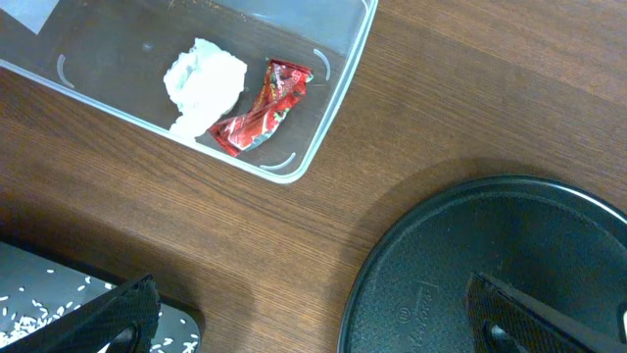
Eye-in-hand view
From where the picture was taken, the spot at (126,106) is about 33.0 cm away.
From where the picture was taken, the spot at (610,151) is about 35.2 cm away.
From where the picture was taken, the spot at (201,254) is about 31.0 cm away.
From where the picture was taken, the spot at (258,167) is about 32.6 cm away.
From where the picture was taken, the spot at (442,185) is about 33.5 cm away.
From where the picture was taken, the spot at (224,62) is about 31.5 cm away.
